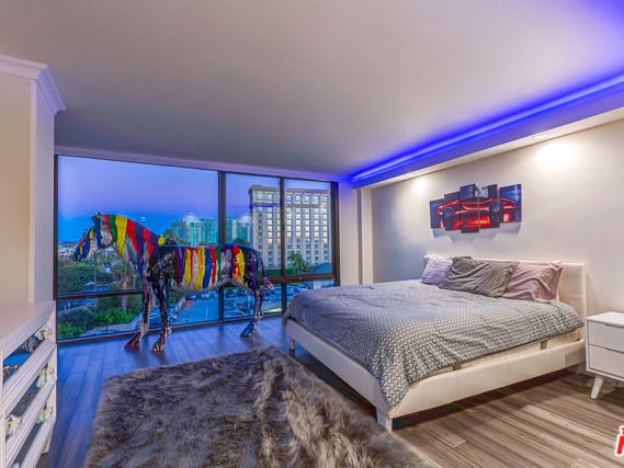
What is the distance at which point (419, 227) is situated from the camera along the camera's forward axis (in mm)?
4555

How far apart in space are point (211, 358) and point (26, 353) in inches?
68.4

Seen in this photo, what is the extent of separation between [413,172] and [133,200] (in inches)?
156

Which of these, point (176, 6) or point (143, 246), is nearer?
point (176, 6)

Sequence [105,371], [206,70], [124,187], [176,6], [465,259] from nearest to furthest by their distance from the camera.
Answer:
[176,6] < [206,70] < [105,371] < [465,259] < [124,187]

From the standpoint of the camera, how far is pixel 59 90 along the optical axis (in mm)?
2496

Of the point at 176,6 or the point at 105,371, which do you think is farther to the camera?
the point at 105,371

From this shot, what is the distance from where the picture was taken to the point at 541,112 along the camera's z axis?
280 cm

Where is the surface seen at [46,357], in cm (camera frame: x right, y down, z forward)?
(-153, 71, 181)

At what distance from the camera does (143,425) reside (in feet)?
6.64

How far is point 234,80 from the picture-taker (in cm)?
233

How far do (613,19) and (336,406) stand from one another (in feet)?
9.55

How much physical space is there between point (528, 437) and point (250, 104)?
3.18 m

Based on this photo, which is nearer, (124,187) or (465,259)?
(465,259)

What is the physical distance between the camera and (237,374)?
279cm

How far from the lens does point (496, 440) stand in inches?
71.1

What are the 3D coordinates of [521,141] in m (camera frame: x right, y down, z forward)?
(2.14, -0.94, 3.01)

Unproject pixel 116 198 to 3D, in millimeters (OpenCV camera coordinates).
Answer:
(-2655, -480, 4255)

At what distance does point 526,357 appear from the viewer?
2.30 m

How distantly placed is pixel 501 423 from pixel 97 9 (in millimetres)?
3433

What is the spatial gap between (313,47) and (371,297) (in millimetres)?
2166

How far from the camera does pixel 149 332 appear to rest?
14.1 ft

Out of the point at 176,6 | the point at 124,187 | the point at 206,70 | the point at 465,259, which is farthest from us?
the point at 124,187
